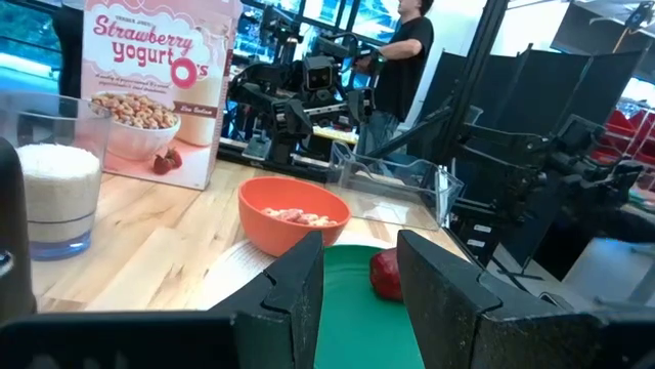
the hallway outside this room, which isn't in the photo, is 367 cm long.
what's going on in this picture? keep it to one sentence a black gripper reaches over a wooden table with a cereal box, an orange bowl, a green plate and a cup of something white, while a person stands near robot arms in the background.
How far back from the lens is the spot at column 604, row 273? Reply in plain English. I'd say 334 centimetres.
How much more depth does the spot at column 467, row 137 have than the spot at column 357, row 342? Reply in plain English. Around 66 centimetres, I think.
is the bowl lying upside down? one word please no
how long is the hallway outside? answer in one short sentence the hallway is 367 cm long.
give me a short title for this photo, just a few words robot gripper at the breakfast table
